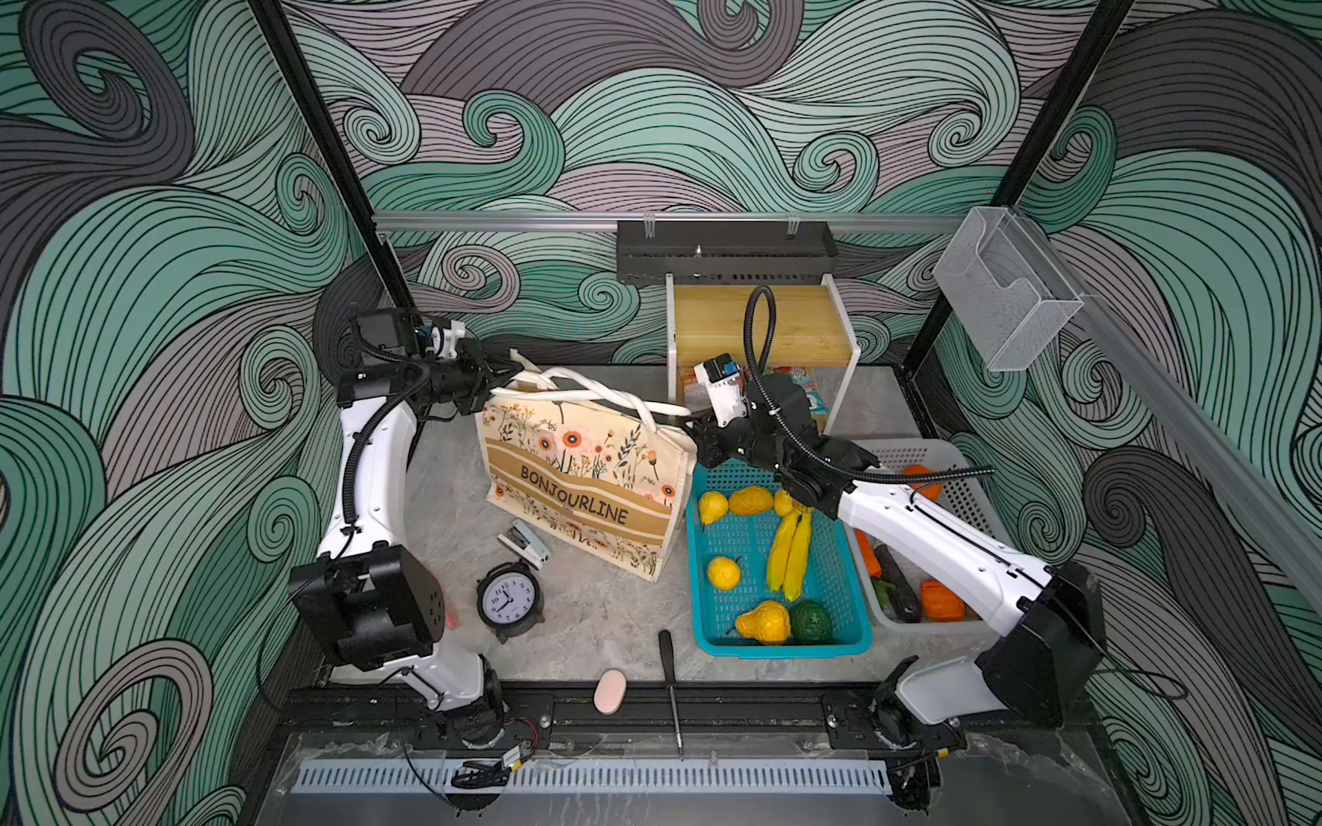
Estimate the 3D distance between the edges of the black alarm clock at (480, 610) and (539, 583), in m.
0.108
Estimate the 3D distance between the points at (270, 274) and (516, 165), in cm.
43.2
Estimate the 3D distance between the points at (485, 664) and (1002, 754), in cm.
75.0
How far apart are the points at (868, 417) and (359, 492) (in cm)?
102.4
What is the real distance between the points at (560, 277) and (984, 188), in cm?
84.5
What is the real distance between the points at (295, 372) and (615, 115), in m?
0.671
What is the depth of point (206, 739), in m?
0.636
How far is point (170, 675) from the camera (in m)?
0.588
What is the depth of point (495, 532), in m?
0.954
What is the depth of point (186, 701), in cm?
60.9
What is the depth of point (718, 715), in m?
0.771
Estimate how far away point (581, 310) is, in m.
1.158
